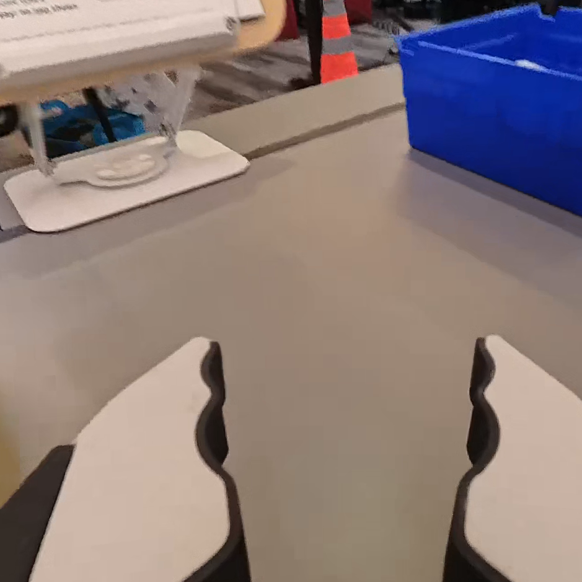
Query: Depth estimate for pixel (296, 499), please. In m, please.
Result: 0.229 m
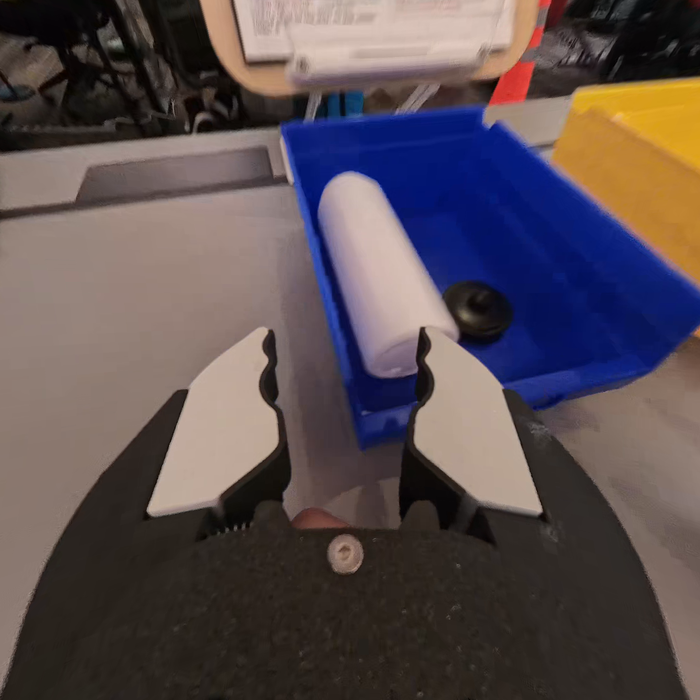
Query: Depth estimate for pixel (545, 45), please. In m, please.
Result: 2.916 m
